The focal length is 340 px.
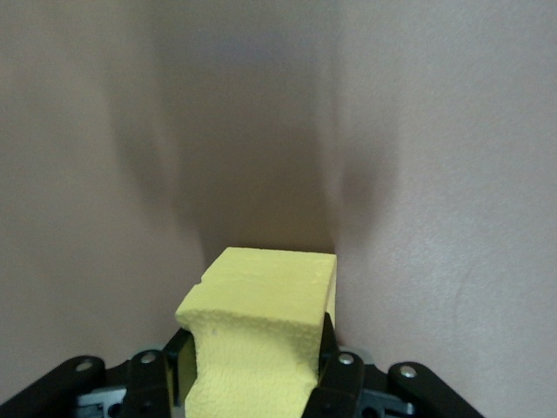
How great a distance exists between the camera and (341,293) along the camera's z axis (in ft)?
0.598

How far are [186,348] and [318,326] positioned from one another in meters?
0.052

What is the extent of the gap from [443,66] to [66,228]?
0.747 ft

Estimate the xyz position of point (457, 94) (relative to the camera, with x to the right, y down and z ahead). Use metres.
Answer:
(0.076, -0.051, 0.144)

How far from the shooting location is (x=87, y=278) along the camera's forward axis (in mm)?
220

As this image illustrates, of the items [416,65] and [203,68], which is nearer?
[416,65]

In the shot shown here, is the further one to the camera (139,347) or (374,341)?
(139,347)

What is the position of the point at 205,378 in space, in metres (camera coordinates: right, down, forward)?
(-0.032, 0.069, 0.141)

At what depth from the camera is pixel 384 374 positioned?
11.4cm

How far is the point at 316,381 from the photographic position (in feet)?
0.421

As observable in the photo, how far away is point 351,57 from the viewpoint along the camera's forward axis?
0.149 meters

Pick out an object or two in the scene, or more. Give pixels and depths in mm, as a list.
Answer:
- yellow block (261,335): 130 mm

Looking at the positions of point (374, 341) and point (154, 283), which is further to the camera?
point (154, 283)

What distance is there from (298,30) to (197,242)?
121mm

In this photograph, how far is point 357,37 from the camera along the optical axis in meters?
0.146

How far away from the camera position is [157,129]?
17.9cm

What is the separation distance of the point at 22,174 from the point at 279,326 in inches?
7.54

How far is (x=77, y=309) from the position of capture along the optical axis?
0.754 ft
